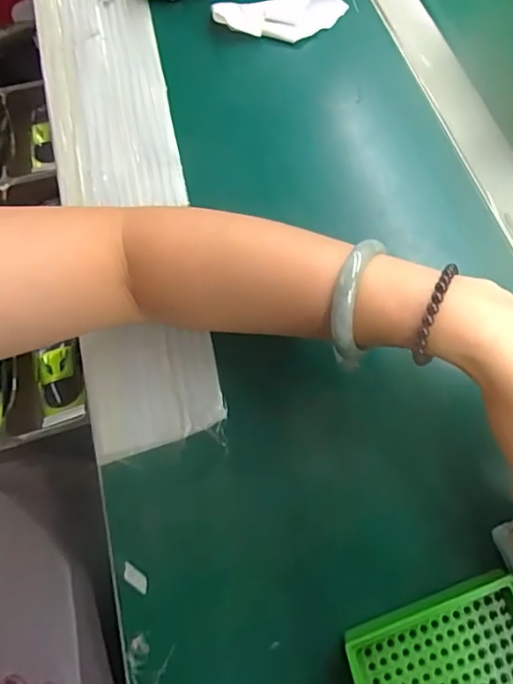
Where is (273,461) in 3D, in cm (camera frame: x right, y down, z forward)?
(1.4, 6.7, 34.1)

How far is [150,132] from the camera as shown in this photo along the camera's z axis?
0.391m

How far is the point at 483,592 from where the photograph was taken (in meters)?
0.281

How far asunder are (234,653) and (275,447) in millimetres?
100

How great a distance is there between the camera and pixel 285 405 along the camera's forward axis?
0.345 meters

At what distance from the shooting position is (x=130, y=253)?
0.292 metres

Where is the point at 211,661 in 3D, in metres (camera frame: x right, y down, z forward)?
(-0.017, 0.156, 0.319)

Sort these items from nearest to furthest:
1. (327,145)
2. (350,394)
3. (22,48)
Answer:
(350,394) < (327,145) < (22,48)

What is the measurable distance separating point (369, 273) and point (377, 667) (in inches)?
7.60

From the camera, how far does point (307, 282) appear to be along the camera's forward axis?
0.859 feet

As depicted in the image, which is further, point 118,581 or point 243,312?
point 118,581

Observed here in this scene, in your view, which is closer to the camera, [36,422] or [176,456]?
[176,456]

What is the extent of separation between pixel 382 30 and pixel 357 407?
0.322 m

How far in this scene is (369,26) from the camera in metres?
0.394

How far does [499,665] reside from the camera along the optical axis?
0.280 m

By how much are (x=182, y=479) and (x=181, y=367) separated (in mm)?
65

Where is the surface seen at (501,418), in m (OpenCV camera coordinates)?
(0.114, 0.033, 0.235)

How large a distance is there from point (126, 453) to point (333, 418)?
0.126m

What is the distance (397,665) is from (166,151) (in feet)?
1.142

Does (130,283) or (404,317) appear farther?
(130,283)

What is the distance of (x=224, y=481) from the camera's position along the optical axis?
340 mm

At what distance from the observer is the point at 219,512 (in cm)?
33.7

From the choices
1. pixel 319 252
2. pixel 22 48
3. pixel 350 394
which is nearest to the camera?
pixel 319 252
